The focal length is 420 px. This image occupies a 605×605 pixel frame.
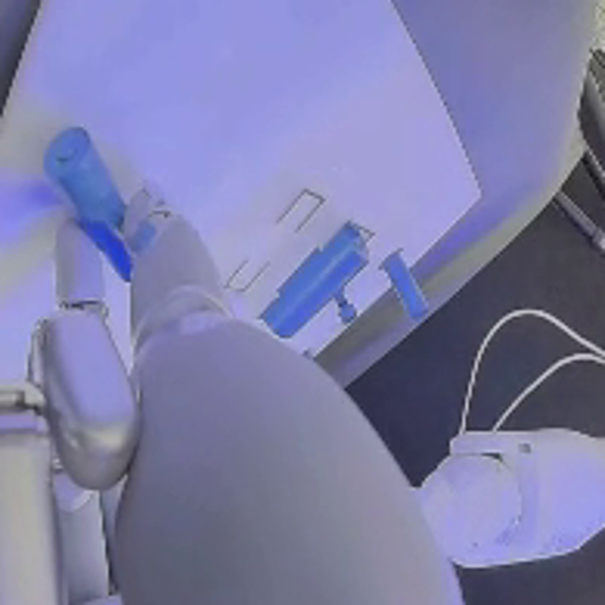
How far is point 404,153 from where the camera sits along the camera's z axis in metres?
0.225

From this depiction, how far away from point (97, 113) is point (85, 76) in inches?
0.43

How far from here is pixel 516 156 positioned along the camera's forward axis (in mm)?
370

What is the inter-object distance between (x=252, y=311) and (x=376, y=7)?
0.132 meters

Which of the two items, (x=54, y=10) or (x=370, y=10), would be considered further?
(x=370, y=10)

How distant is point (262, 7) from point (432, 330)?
77.1cm

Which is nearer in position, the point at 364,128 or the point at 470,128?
the point at 364,128

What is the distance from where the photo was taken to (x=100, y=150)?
0.107 meters

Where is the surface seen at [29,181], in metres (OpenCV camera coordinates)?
(-0.075, -0.029, 0.098)

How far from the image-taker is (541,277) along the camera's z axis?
0.743 metres

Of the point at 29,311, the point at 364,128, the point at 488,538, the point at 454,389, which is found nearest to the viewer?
the point at 29,311

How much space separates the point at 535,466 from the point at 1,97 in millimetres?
460

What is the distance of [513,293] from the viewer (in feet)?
2.500

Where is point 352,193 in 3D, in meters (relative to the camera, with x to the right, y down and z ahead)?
(0.027, -0.045, 0.220)

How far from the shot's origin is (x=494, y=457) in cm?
39.5

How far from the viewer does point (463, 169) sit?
0.987 feet

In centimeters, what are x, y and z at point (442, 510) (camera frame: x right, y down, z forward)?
(13.5, 14.8, 36.7)

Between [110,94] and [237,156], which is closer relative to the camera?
[110,94]

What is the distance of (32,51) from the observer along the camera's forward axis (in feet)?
0.247

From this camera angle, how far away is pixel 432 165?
26.0 centimetres

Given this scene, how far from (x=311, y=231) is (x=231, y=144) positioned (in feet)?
0.209

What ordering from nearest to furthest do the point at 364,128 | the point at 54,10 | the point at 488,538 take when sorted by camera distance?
1. the point at 54,10
2. the point at 364,128
3. the point at 488,538

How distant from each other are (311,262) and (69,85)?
137 millimetres
